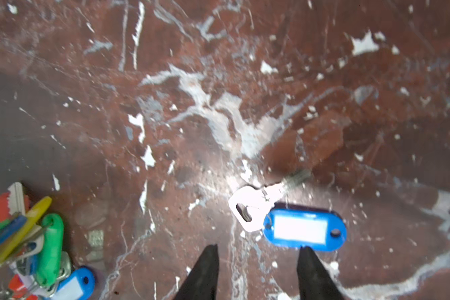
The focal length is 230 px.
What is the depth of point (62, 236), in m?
0.172
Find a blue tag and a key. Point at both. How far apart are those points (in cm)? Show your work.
Blue tag: pixel (293, 228), depth ≈ 13.6 cm
Key: pixel (251, 203), depth ≈ 14.1 cm
Difference across the image ≈ 2.8 cm
Depth difference = 14.1 - 13.6 = 0.5 cm
Straight-line distance = sqrt(difference across the image^2 + depth difference^2) = sqrt(2.8^2 + 0.5^2) = 2.8 cm
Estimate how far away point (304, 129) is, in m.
0.126
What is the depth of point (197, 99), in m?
0.135
